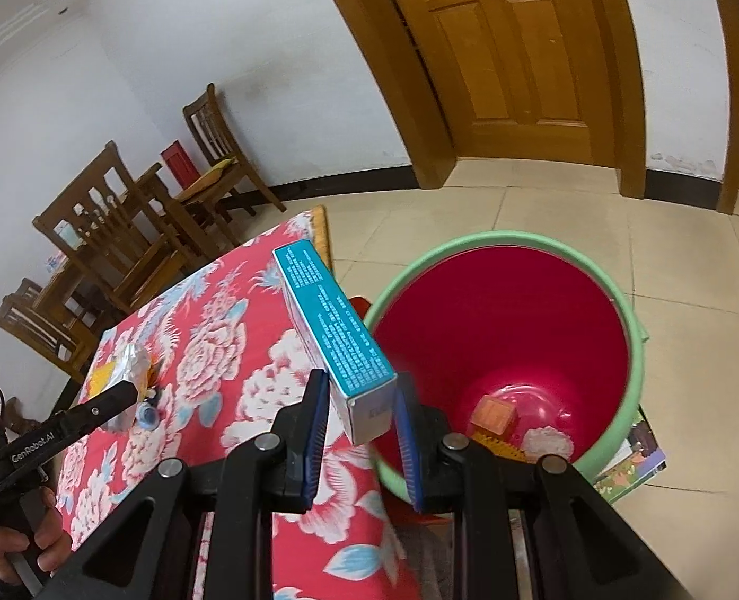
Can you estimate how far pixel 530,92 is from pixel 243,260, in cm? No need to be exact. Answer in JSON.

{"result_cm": 128}

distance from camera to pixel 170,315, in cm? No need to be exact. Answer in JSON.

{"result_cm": 44}

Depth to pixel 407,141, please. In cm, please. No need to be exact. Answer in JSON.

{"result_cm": 125}

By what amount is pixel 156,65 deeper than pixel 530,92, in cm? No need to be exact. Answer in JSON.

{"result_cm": 41}

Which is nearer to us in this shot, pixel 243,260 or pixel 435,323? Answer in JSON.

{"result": "pixel 435,323"}

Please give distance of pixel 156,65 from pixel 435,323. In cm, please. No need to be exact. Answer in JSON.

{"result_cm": 246}

